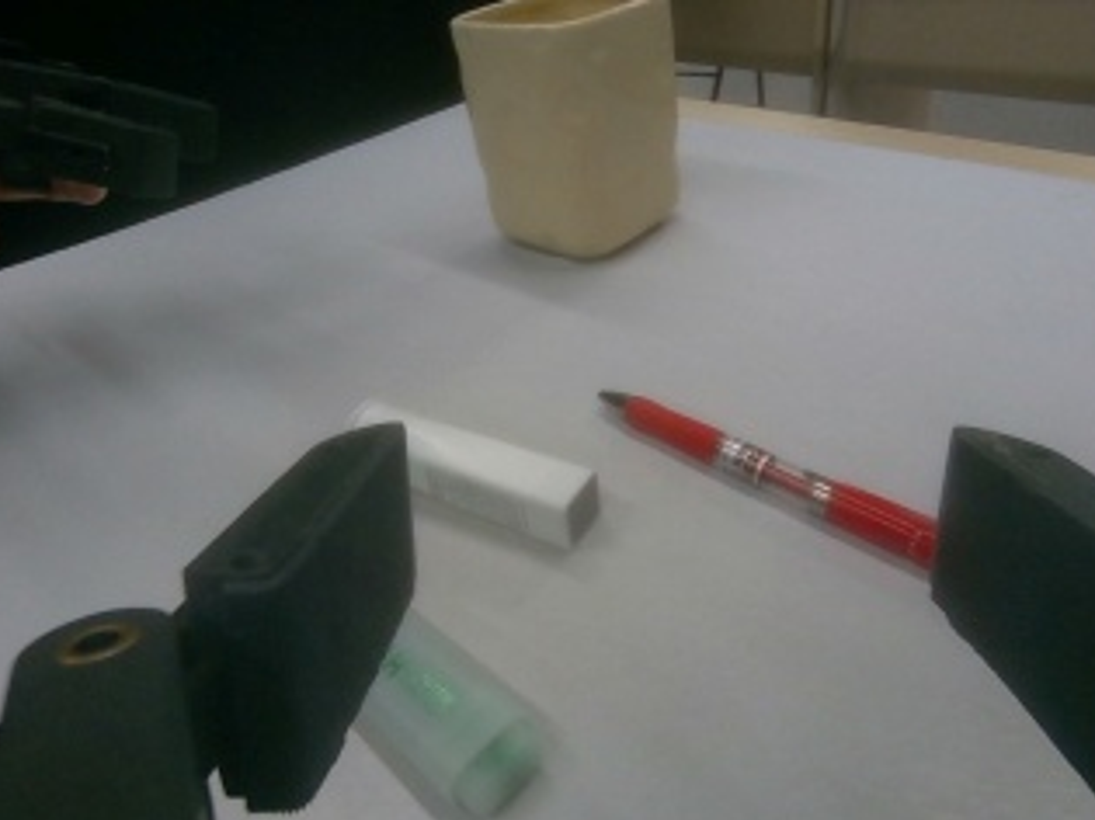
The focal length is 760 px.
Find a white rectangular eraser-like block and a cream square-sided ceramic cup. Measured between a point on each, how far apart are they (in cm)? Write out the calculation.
White rectangular eraser-like block: at (519, 488), depth: about 22.9 cm
Cream square-sided ceramic cup: at (564, 60), depth: about 32.1 cm
Offset in the image plane: about 17.4 cm
Depth offset = 32.1 - 22.9 = 9.2 cm
Distance = sqrt(offset in the image plane^2 + depth offset^2) = sqrt(17.4^2 + 9.2^2) = 19.7 cm
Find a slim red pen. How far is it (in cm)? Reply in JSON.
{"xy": [856, 512], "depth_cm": 22.0}
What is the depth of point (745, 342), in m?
0.312
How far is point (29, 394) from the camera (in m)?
0.339
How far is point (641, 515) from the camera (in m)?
0.240
